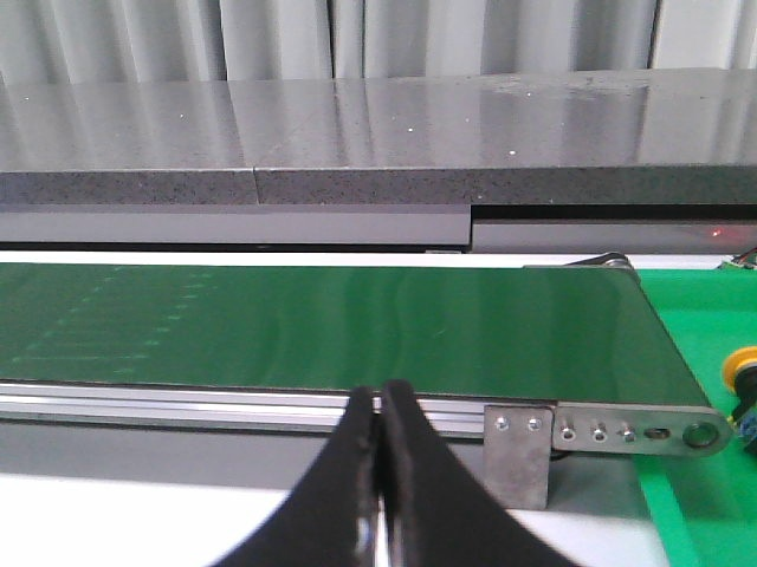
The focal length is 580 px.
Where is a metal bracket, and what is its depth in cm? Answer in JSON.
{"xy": [519, 454], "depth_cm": 30.2}
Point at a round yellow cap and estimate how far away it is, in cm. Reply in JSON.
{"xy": [742, 363], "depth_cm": 37.8}
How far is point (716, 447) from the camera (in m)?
0.28
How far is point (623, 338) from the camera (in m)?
0.34
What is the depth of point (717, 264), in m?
0.56
